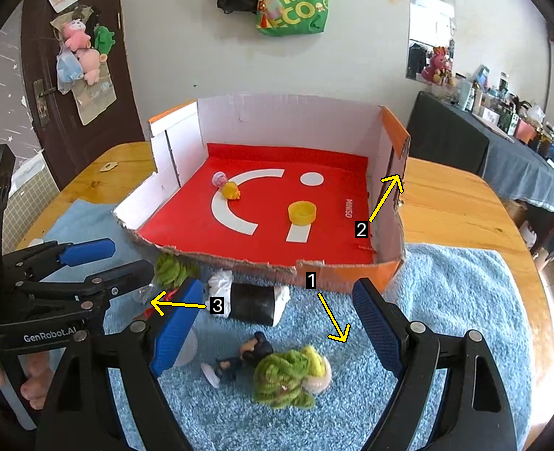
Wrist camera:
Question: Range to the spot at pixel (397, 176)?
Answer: Around 0.181 meters.

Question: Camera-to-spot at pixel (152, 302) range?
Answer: Around 0.178 meters.

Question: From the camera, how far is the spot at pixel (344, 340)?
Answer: Around 0.150 meters.

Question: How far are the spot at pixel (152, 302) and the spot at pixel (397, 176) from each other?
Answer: Around 0.255 meters.

